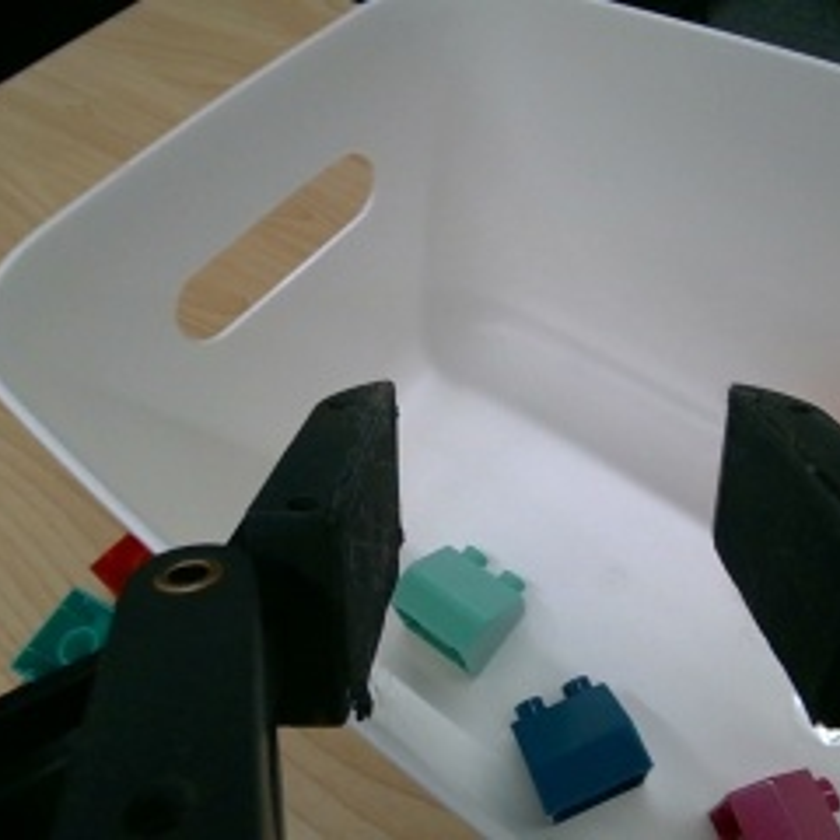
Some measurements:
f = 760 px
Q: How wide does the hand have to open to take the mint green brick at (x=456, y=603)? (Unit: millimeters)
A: 39 mm.
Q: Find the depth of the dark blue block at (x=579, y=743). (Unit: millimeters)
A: 218 mm.
